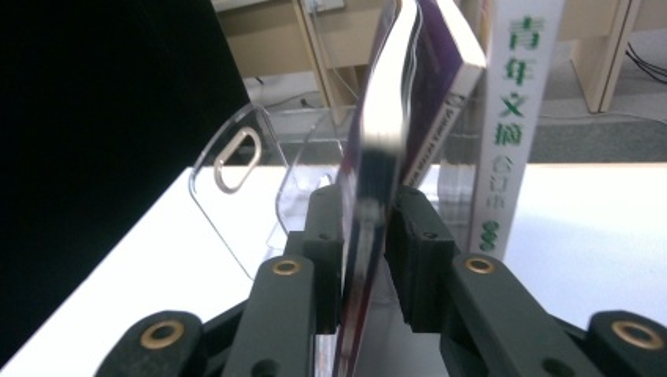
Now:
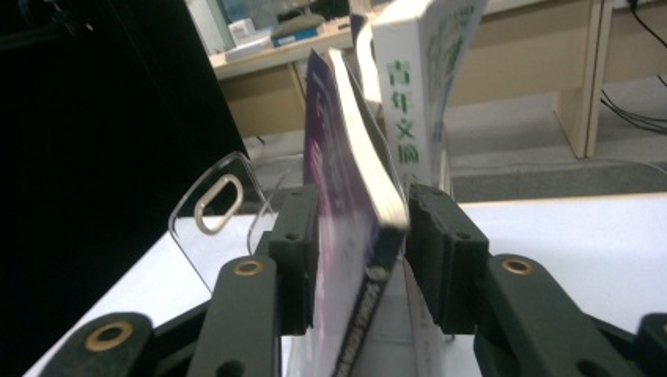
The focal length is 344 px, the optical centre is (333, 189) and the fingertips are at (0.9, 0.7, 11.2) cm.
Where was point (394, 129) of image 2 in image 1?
[497, 104]
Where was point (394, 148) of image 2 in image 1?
[490, 127]
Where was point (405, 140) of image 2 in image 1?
[508, 118]
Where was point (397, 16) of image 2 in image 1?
out of view
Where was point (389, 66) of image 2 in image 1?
[514, 24]
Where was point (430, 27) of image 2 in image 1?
out of view
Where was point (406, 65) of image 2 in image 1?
[539, 23]
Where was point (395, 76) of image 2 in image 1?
[519, 37]
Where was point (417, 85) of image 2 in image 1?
[546, 51]
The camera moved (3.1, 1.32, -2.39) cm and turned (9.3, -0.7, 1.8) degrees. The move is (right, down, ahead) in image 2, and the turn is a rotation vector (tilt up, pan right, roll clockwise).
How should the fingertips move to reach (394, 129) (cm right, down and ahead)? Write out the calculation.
In image 1: (497, 104)
Lens distortion: small
Without the rotation = (497, 104) rotated by (-9.3, 0.7, -1.8) degrees = (496, 156)
Disparity in x = 496 - 394 = 102 px
Pixels from centre = 496 - 333 = 163 px
Depth = (focal length * move right - pixels from centre * move ahead) / disparity = (344 * 3.1 - 163 * (-2.39)) / 102 = (1066.4 - (-389.57)) / 102 = 1455.97 / 102 = 14.3 cm
Right of the camera = (x - centre x) * depth / focal length = (394 - 333) * 14.3 / 344 = 2.5 cm
Down from the camera = (y - centre y) * depth / focal length = (129 - 189) * 14.3 / 344 = -2.5 cm
From the fingertips = (right, down, depth) - fingertips = (2.5, -2.5, 14.3) - (0.9, 0.7, 11.2) = (1.6, -3.2, 3.1) cm
Between the fingers? no
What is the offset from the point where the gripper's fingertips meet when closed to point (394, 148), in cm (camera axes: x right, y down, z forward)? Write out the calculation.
In image 1: (490, 127)
Lens distortion: small
Without the rotation = (490, 127) rotated by (-9.3, 0.7, -1.8) degrees = (491, 178)
Disparity in x = 491 - 394 = 97 px
Pixels from centre = 491 - 333 = 158 px
Depth = (focal length * move right - pixels from centre * move ahead) / disparity = (344 * 3.1 - 158 * (-2.39)) / 97 = (1066.4 - (-377.62)) / 97 = 1444.02 / 97 = 14.9 cm
Right of the camera = (x - centre x) * depth / focal length = (394 - 333) * 14.9 / 344 = 2.6 cm
Down from the camera = (y - centre y) * depth / focal length = (148 - 189) * 14.9 / 344 = -1.8 cm
From the fingertips = (right, down, depth) - fingertips = (2.6, -1.8, 14.9) - (0.9, 0.7, 11.2) = (1.7, -2.5, 3.7) cm
Between the fingers? no
